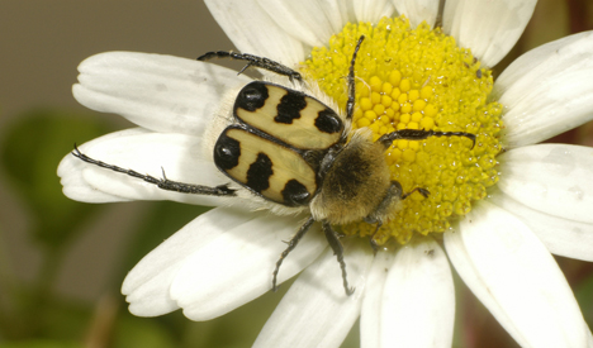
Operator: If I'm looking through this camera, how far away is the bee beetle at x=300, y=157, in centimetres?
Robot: 5.8
